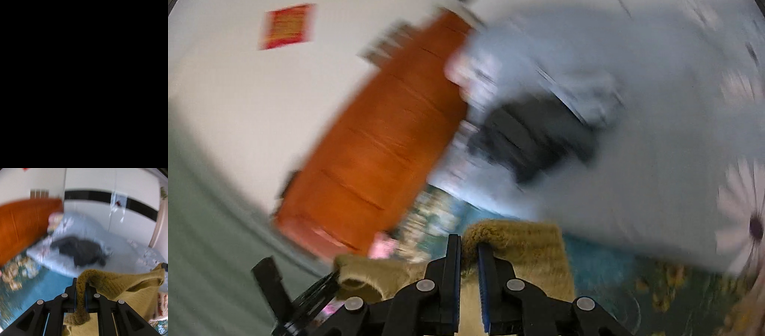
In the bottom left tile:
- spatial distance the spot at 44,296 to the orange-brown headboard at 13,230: 720 mm
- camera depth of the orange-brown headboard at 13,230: 557 mm
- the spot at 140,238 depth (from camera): 1260 mm
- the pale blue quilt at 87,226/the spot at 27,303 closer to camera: The spot at 27,303
